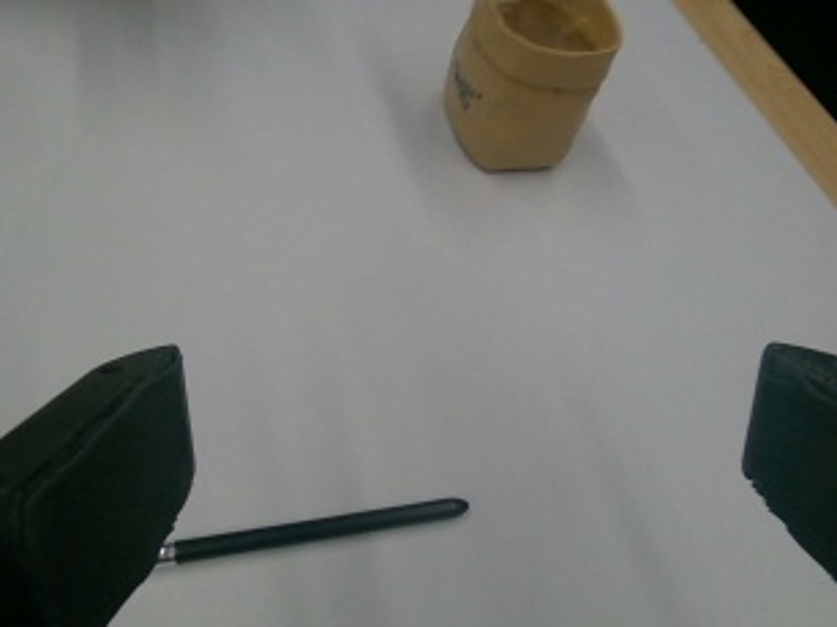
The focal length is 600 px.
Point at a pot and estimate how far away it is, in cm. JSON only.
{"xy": [533, 83], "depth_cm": 27.8}
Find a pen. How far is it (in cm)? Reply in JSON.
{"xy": [320, 532], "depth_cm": 20.8}
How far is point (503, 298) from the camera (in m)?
0.283
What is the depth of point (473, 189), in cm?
31.8
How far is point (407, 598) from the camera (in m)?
0.204
